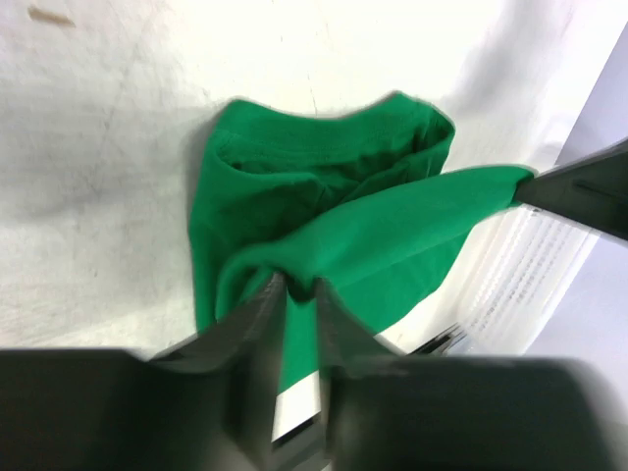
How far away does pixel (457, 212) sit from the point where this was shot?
In this image, the depth of pixel (457, 212) is roughly 22.8 cm.
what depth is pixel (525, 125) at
Pixel (525, 125) is at a depth of 45.9 cm.
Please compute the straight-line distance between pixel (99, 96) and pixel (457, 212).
In the real scene, pixel (99, 96) and pixel (457, 212) are separated by 19.1 cm, point to point.
